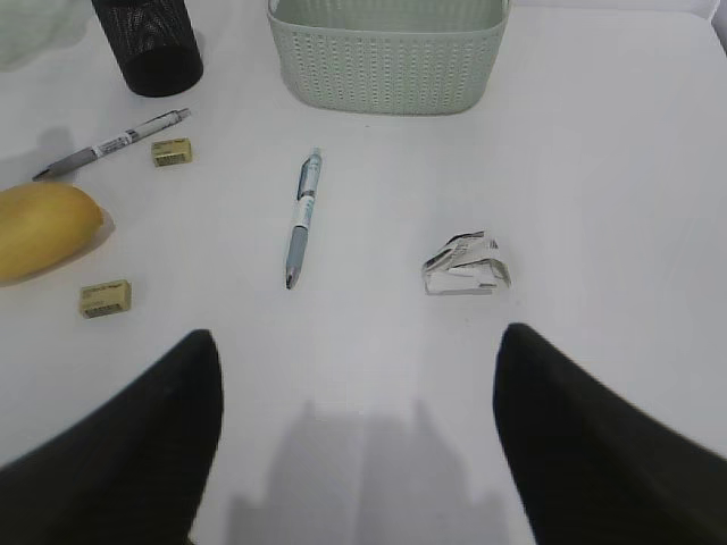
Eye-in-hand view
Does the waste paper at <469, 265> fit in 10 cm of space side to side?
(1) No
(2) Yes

(2) Yes

